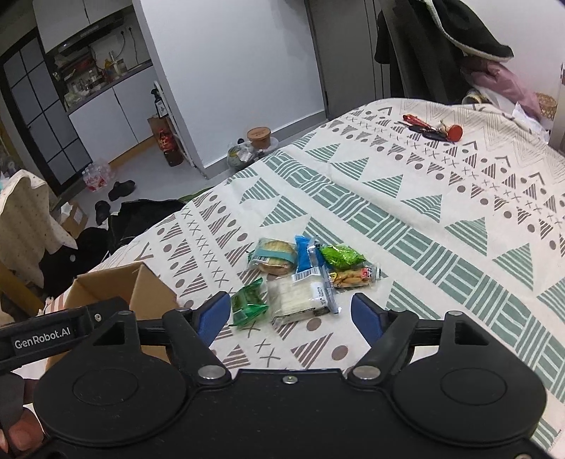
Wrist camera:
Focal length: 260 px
what is distance of the spot at pixel (189, 66) to the camera
Roughly is fine. 42 inches
Tell me which of the spot at pixel (366, 113) and the spot at pixel (152, 152) sits nearer to the lens. the spot at pixel (366, 113)
How far do you reckon the spot at pixel (192, 154) is from the spot at pixel (366, 113)? Roughly is fine. 46 inches
Which one is more distant from the lens: the spot at pixel (192, 154) or the spot at pixel (144, 260)? the spot at pixel (192, 154)
From where the camera sits, does the spot at pixel (335, 343) lie nearer than the spot at pixel (222, 31)? yes
How far is the spot at pixel (144, 260) from the spot at pixel (152, 152)? Roughly is fine. 78 inches
Distance, the spot at pixel (189, 66) to the spot at pixel (335, 343)? Roughly is fine. 53 inches
